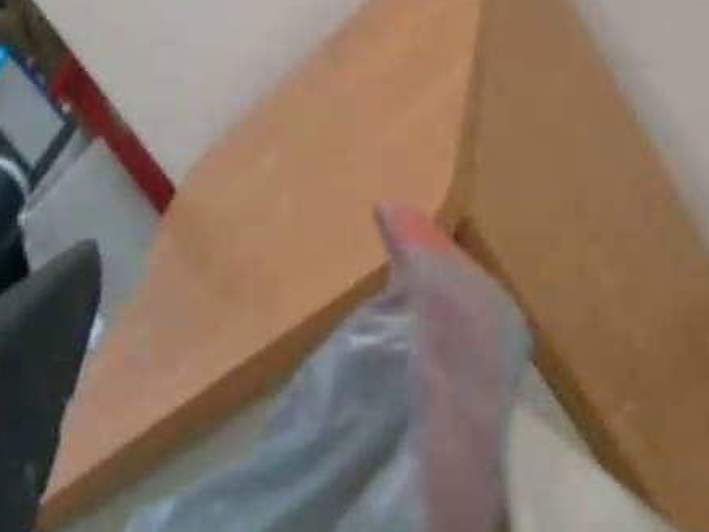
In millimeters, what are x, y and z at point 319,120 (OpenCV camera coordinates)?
(-26, -82, 584)

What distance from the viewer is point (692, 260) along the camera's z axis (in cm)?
67.9

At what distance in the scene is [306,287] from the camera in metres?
0.427

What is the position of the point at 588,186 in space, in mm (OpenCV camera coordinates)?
(157, -41, 525)

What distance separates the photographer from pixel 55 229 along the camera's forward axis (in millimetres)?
1227

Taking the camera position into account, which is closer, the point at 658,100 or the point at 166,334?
the point at 166,334

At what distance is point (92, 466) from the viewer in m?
0.520

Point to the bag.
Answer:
[373, 486]

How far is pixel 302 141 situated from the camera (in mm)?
588

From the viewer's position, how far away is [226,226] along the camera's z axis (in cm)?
60.3

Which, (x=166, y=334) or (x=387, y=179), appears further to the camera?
(x=166, y=334)

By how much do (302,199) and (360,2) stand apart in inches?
9.88

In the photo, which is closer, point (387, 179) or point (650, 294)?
point (387, 179)

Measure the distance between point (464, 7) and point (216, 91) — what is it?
35.3 cm

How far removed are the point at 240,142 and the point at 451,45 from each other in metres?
0.300

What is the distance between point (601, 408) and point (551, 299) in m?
0.051

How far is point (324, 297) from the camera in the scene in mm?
401

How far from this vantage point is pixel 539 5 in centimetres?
57.7
